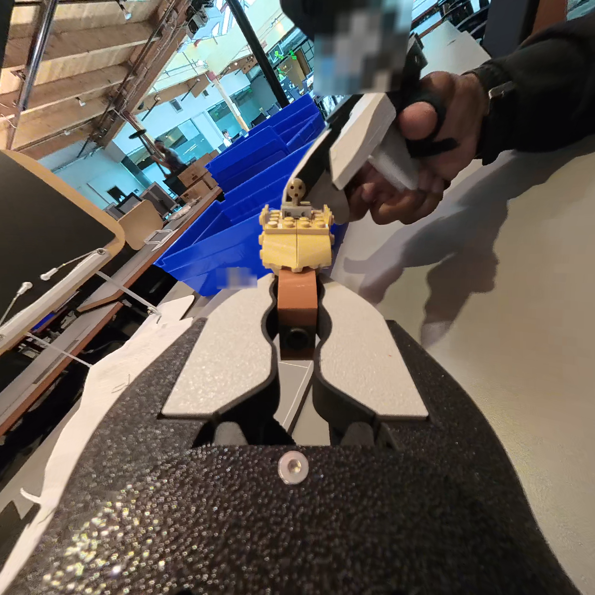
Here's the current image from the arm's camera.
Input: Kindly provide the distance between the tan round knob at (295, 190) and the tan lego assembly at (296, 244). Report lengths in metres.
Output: I get 0.036 metres.
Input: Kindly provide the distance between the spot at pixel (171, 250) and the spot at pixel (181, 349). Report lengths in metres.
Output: I get 0.423 metres.
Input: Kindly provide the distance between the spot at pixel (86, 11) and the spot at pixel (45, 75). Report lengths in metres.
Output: I get 1.249 metres.
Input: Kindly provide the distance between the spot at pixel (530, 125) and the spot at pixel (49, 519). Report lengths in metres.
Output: I get 0.556 metres.
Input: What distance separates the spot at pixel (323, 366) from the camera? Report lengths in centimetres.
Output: Maybe 7.5 centimetres.
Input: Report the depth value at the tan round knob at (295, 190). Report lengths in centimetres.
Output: Its depth is about 13.2 centimetres.
